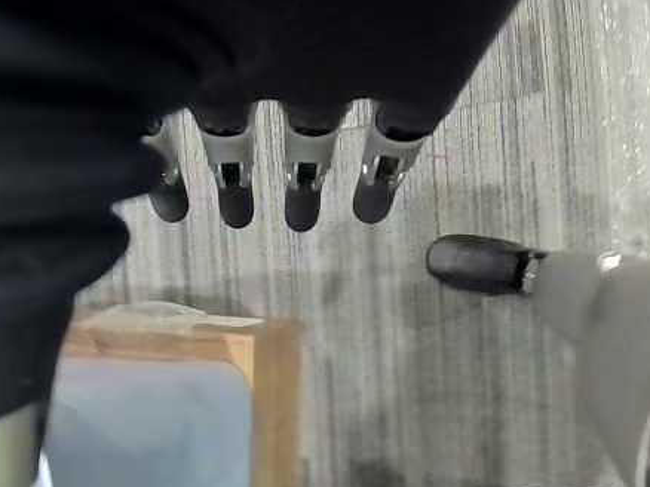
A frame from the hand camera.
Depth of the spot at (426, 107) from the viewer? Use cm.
10.6 cm.

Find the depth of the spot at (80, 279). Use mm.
66 mm.

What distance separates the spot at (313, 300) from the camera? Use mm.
668 mm.

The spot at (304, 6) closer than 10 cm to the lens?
Yep.

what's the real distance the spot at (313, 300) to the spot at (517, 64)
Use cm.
37.1 cm.

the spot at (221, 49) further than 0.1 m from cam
Nope.

